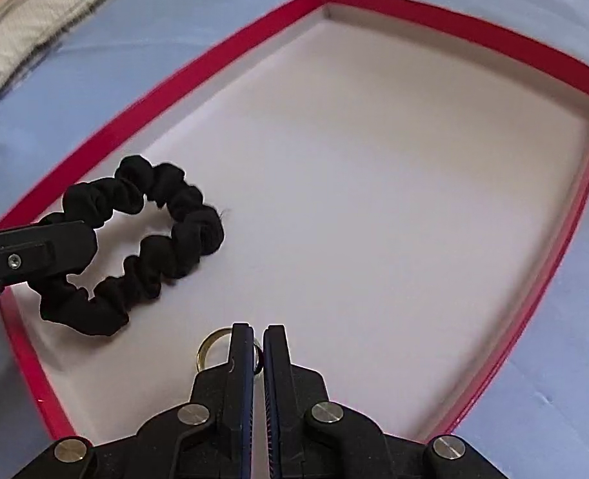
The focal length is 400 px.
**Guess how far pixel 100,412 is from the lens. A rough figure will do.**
Approx. 14 cm

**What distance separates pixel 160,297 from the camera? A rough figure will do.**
Approx. 17 cm

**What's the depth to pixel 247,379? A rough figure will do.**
Approx. 9 cm

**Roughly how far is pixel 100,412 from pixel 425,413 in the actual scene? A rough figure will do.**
Approx. 13 cm

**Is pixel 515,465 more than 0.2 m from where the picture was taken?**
No

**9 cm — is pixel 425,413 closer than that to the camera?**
No

